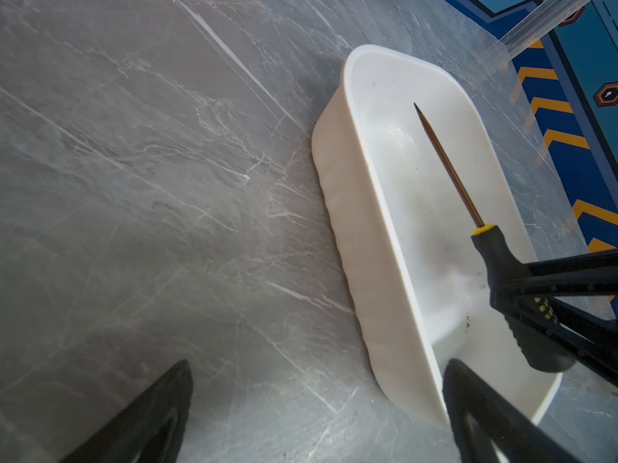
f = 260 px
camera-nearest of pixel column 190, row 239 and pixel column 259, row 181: pixel column 190, row 239
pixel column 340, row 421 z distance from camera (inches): 6
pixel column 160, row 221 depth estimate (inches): 6
